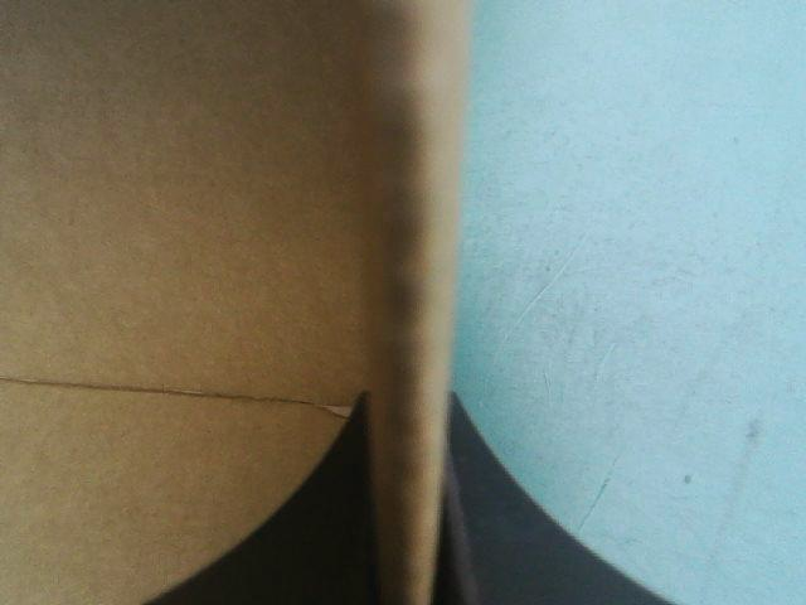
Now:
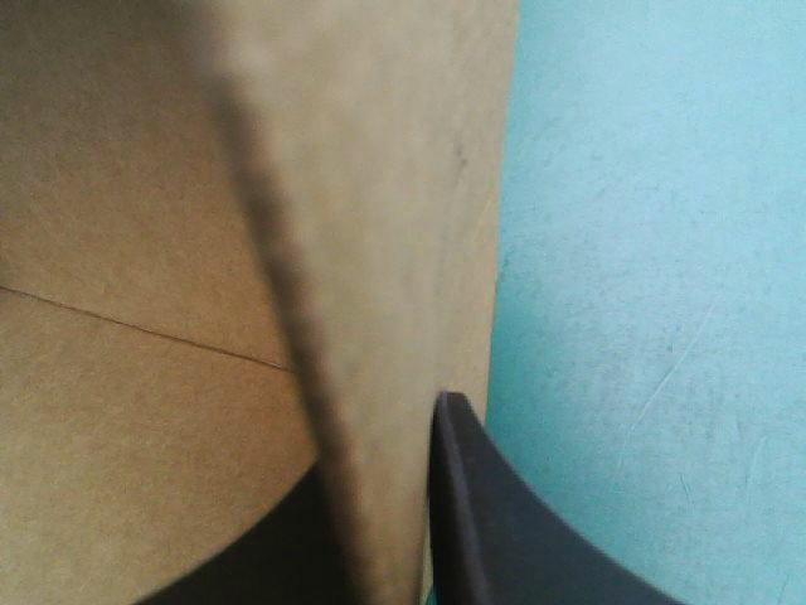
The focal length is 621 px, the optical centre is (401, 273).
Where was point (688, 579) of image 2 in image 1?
[540, 453]
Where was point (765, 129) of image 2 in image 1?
[647, 90]
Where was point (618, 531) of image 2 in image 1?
[489, 414]
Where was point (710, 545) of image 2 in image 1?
[561, 427]
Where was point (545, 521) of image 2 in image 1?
on the gripper
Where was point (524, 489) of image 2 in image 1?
on the gripper
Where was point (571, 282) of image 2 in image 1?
[473, 209]
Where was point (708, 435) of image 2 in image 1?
[569, 340]
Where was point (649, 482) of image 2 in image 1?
[518, 375]
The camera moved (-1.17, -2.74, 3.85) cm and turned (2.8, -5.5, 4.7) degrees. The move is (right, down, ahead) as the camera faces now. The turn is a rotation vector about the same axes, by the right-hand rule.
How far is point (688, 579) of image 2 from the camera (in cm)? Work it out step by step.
In image 1: (540, 453)
Lens distortion: small
Corrected for the turn = (540, 453) rotated by (-2.8, 5.5, -4.7) degrees = (623, 477)
Disparity in y = 477 - 579 = -102 px
Pixels from centre = 477 - 273 = 204 px
Depth = (focal length * move down - pixels from centre * move ahead) / disparity = (621 * (-2.74) - 204 * 3.85) / (-102) = (-1701.54 - 785.4) / (-102) = -2486.94 / (-102) = 24.4 cm
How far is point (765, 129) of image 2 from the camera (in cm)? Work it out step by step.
In image 1: (647, 90)
Lens distortion: small
Corrected for the turn = (647, 90) rotated by (-2.8, 5.5, -4.7) degrees = (699, 93)
Disparity in x = 699 - 765 = -66 px
Pixels from centre = 699 - 401 = 298 px
Depth = (focal length * move right - pixels from centre * move ahead) / disparity = (621 * (-1.17) - 298 * 3.85) / (-66) = (-726.57 - 1147.3) / (-66) = -1873.87 / (-66) = 28.4 cm
